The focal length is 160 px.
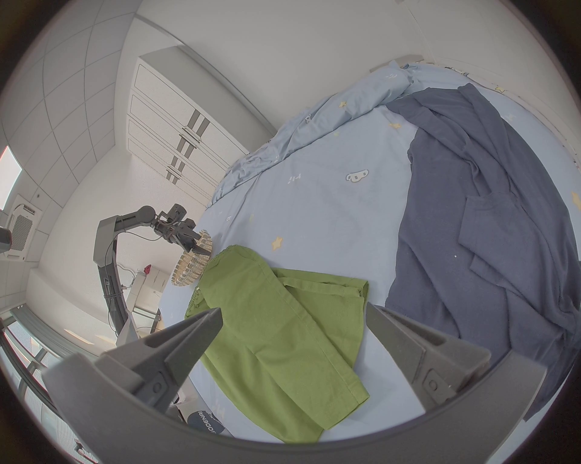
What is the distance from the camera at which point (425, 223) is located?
0.544 feet

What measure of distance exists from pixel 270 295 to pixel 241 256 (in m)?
0.180

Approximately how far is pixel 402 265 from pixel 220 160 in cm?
178.5

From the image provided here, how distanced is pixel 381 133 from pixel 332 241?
1.070 feet

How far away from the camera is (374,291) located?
0.584 ft

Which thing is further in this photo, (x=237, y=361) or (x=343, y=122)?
(x=343, y=122)

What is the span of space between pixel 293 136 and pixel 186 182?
2009 millimetres

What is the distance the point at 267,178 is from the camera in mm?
664

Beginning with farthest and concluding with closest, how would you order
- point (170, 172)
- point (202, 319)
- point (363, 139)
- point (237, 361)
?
point (170, 172)
point (363, 139)
point (237, 361)
point (202, 319)

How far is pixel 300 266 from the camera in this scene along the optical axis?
0.925 ft

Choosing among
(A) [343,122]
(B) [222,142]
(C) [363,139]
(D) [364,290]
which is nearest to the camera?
(D) [364,290]

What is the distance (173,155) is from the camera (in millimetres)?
1519

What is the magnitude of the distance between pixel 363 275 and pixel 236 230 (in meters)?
0.489

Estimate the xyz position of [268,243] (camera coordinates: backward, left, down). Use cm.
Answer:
(-38.8, 5.2, 2.8)

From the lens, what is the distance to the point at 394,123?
31.4cm

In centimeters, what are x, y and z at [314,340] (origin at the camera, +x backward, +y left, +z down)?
(-18.2, -3.4, 14.5)

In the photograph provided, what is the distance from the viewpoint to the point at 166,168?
1.750m

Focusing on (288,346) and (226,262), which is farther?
(226,262)

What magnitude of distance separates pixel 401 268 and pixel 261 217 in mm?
412

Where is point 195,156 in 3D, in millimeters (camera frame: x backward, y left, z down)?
(-1482, 1048, -854)

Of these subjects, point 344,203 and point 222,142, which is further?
point 222,142

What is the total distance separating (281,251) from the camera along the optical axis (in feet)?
1.122

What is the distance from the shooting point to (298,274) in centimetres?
25.9
